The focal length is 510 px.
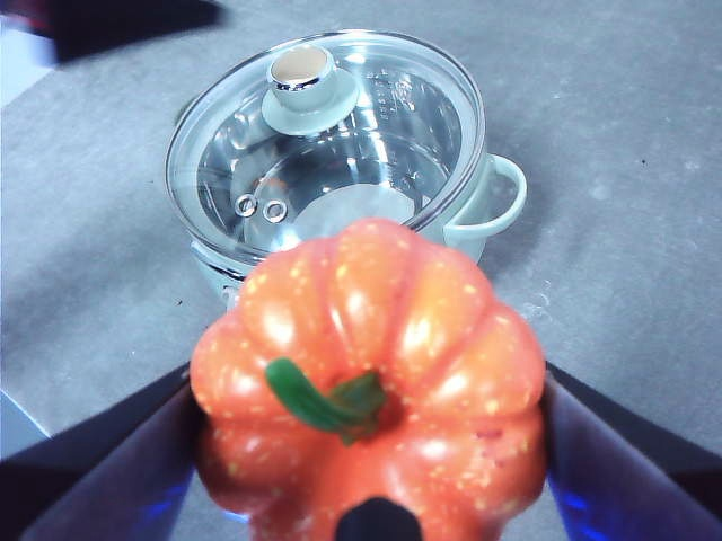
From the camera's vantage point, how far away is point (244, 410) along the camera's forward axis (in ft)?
0.332

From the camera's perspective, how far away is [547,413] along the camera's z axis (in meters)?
0.119

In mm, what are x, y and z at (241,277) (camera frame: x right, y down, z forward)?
(-87, 6, 344)

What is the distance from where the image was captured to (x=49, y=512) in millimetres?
74

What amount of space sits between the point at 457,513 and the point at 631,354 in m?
0.350

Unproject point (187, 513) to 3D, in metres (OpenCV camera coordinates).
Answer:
(-0.135, 0.182, 0.380)

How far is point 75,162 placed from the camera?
0.630 meters

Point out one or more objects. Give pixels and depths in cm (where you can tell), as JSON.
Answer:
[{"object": "pumpkin", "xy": [372, 384], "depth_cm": 9.6}, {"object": "lid", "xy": [328, 135]}]

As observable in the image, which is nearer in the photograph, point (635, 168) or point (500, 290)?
point (500, 290)

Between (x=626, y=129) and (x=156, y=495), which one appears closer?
(x=156, y=495)

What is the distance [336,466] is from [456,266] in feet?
0.158

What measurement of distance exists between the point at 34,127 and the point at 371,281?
76.2 cm

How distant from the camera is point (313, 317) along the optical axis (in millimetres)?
102

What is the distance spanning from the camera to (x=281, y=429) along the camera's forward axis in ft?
0.333

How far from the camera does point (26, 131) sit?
0.684 m

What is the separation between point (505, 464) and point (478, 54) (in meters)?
0.610

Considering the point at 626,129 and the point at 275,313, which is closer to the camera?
the point at 275,313

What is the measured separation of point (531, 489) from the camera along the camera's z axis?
0.105m
